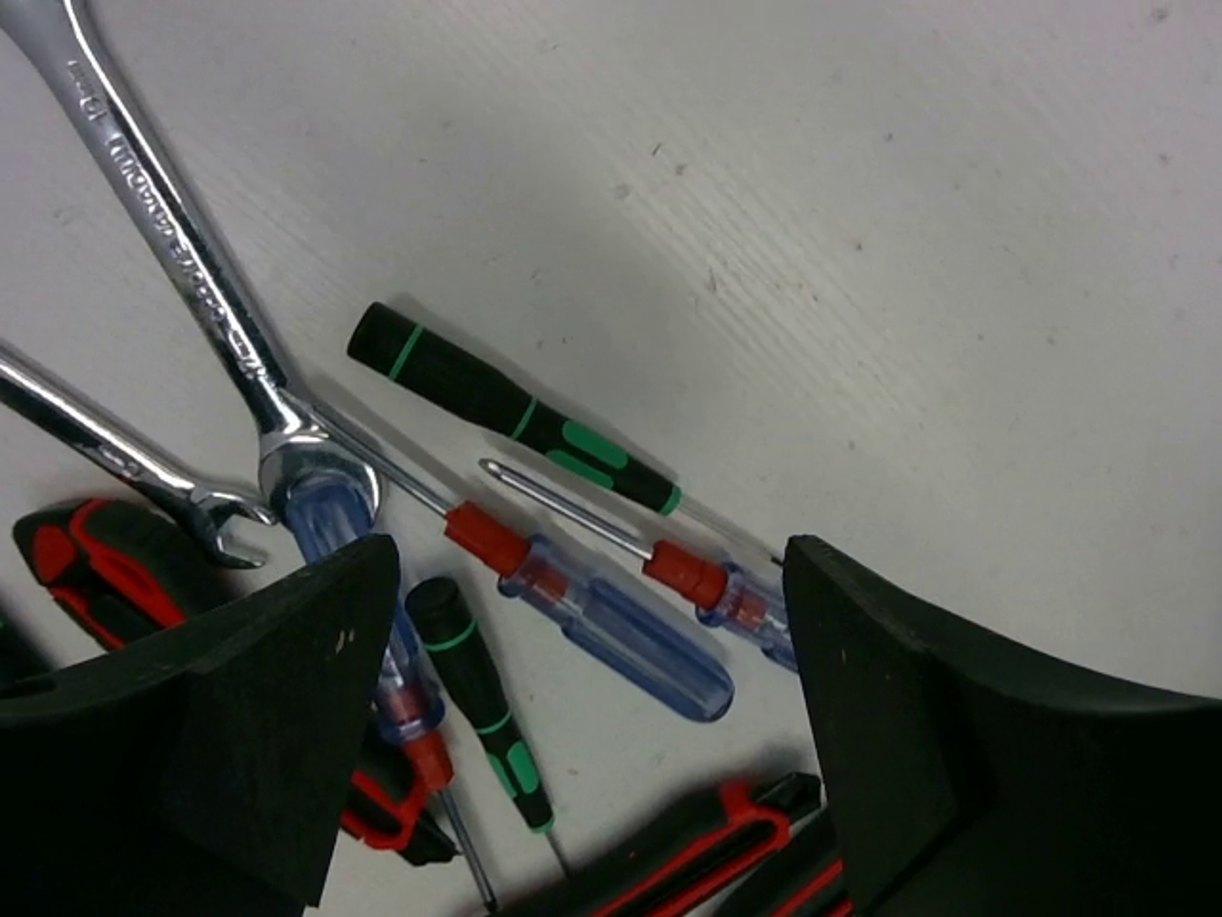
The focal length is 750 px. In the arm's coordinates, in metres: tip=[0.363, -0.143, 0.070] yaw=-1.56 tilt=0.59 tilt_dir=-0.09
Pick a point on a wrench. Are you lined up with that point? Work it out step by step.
Wrench: pixel (193, 501)
Spot straight below the gripper: (580, 461)
Gap right in the picture ≈ -0.110 m
Gap up in the picture ≈ -0.011 m
Picture right, in the arm's axes = (cos(yaw), sin(yaw)) = (cos(-1.56), sin(-1.56)) = (0.011, -1.000)
Picture up, in the arm's axes = (-sin(yaw), cos(yaw)) = (1.000, 0.011)
Move = gap right × picture right + gap up × picture up = -0.110 × (0.011, -1.000) + (-0.011) × (1.000, 0.011) = (-0.012, 0.110) m
Goal = tip + move = (0.363, -0.143) + (-0.012, 0.110) = (0.351, -0.033) m
Distance to move = √((-0.012)² + 0.110²) = 0.111 m
Lined up (within 0.02 m)? 0.111 ≥ 0.02, so no
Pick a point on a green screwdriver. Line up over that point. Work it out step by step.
Green screwdriver: pixel (440, 610)
Spot straight below the gripper: (580, 461)
Gap right in the picture ≈ -0.041 m
Gap up in the picture ≈ -0.043 m
Picture right, in the arm's axes = (cos(yaw), sin(yaw)) = (cos(-1.56), sin(-1.56)) = (0.011, -1.000)
Picture up, in the arm's axes = (-sin(yaw), cos(yaw)) = (1.000, 0.011)
Move = gap right × picture right + gap up × picture up = -0.041 × (0.011, -1.000) + (-0.043) × (1.000, 0.011) = (-0.043, 0.041) m
Goal = tip + move = (0.363, -0.143) + (-0.043, 0.041) = (0.320, -0.102) m
Distance to move = √((-0.043)² + 0.041²) = 0.059 m
Lined up before the move (within 0.02 m)? 0.059 ≥ 0.02, so no
